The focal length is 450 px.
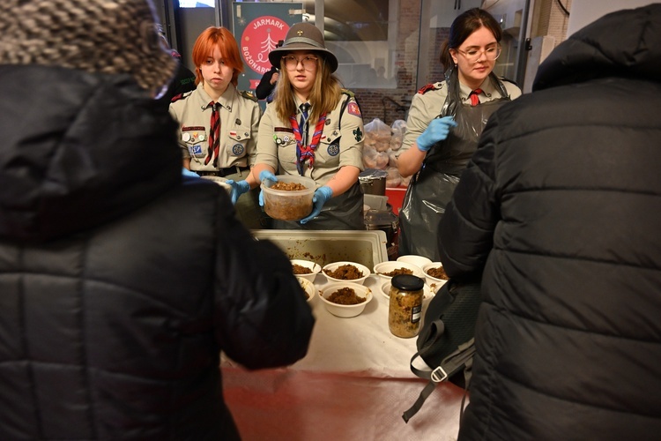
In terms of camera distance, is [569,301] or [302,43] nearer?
[569,301]

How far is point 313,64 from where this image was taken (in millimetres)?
2369

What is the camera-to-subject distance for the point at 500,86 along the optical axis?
245 centimetres

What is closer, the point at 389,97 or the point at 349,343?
the point at 349,343

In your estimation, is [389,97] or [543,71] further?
[389,97]

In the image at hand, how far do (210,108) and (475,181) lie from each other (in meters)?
2.01

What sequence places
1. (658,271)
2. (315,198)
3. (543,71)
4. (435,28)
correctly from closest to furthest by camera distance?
(658,271) < (543,71) < (315,198) < (435,28)

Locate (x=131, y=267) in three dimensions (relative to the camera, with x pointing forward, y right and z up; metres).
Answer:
(0.70, -0.31, -0.07)

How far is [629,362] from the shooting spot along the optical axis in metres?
0.87

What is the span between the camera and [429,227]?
2549mm

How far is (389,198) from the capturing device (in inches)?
192

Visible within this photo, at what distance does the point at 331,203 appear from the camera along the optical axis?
2645mm

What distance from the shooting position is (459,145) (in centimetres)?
242

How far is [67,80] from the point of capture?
24.5 inches

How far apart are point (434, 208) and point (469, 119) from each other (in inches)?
20.4

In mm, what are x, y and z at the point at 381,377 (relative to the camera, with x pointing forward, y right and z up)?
(1369, 156, -481)

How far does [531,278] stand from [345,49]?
6069mm

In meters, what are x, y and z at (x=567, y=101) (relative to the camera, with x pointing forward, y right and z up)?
(0.93, 0.49, 0.25)

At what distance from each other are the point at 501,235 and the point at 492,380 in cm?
33

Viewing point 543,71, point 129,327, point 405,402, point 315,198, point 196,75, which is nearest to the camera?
point 129,327

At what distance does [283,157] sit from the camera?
258cm

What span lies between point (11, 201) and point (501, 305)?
3.09ft

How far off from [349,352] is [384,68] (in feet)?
19.0
